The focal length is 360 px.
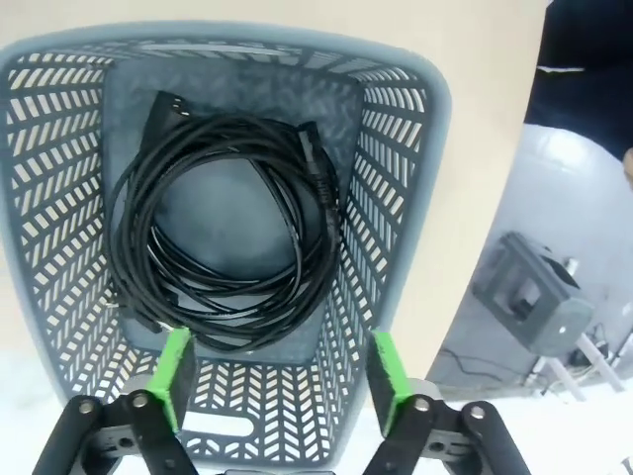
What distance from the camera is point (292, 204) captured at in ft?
0.884

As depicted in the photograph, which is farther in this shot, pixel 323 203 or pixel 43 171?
pixel 323 203

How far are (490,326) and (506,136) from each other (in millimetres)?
1438

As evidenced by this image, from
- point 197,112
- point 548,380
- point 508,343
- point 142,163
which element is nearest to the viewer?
point 142,163

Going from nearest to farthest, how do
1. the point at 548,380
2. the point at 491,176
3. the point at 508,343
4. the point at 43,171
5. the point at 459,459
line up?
the point at 459,459 → the point at 43,171 → the point at 491,176 → the point at 508,343 → the point at 548,380

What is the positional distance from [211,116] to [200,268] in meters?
0.133

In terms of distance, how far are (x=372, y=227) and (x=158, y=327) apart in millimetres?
190

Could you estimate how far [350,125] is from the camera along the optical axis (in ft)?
0.838

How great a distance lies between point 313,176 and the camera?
0.798 feet

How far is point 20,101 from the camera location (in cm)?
13.4

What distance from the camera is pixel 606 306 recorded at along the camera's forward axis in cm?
152.1

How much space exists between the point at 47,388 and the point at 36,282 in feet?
1.074

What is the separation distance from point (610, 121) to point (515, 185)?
800 mm

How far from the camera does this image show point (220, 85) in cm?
23.5

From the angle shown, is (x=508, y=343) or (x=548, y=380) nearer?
(x=508, y=343)

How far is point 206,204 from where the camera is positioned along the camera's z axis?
0.903ft

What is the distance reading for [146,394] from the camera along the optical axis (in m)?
0.094

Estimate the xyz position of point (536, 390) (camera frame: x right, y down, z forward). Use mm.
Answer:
(1282, 831, 1707)

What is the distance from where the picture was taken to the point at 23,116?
0.141m

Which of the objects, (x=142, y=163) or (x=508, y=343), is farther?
(x=508, y=343)

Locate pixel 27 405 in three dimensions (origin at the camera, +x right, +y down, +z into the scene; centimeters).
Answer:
(-45.1, 24.6, 39.1)

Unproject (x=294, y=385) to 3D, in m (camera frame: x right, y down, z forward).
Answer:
(-0.021, 0.135, 0.337)

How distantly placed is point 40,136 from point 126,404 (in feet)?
0.566
